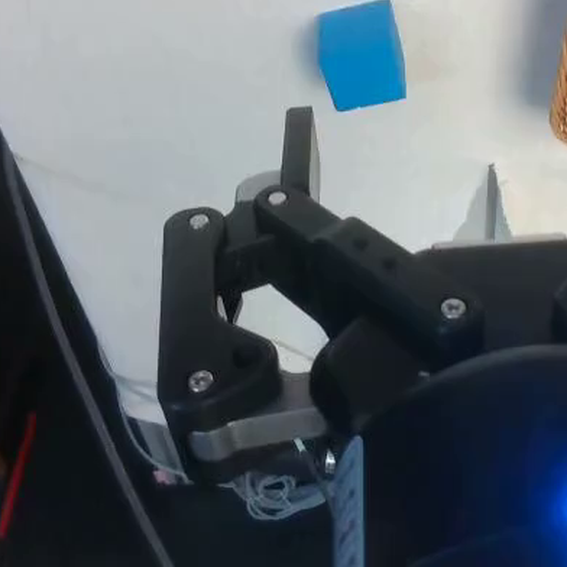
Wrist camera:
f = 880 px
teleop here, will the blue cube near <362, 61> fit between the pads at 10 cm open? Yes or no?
yes
